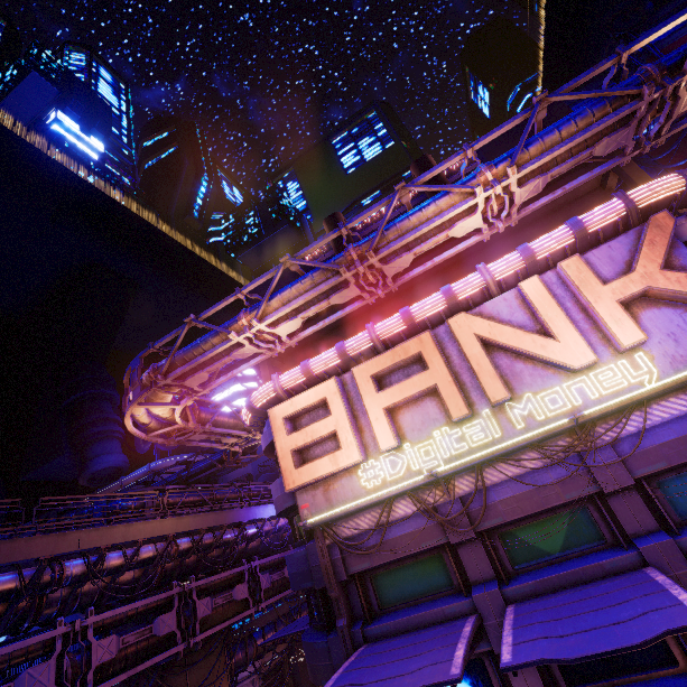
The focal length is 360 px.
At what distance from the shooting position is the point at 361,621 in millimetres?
12987

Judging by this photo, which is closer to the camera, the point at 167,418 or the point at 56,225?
the point at 167,418

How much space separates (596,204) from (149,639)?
92.3 ft

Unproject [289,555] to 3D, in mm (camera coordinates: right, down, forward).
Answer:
(-2242, 8862, 15175)

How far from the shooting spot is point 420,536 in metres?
12.8

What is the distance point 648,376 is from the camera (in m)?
10.4

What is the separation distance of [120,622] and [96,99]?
337 ft

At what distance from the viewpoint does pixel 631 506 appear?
35.7 feet

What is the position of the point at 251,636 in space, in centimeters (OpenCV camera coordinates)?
(-667, 2128, 2648)

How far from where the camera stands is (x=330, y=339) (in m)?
20.9

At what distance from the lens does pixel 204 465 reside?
97.9 ft

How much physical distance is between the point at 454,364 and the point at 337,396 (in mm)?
4518

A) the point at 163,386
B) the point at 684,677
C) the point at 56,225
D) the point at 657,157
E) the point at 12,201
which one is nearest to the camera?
the point at 684,677

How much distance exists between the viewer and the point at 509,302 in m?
12.8

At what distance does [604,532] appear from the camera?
436 inches

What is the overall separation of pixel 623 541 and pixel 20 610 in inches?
776

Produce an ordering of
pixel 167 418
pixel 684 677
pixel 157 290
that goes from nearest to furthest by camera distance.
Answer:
pixel 684 677
pixel 167 418
pixel 157 290

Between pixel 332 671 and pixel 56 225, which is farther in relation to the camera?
pixel 56 225

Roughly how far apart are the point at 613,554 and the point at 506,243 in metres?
13.5

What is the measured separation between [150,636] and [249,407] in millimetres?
10559

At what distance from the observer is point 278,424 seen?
1467 cm

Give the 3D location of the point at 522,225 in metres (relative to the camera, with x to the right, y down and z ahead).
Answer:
(9.00, -5.91, 17.81)

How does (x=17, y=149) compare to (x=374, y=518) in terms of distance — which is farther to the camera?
(x=17, y=149)
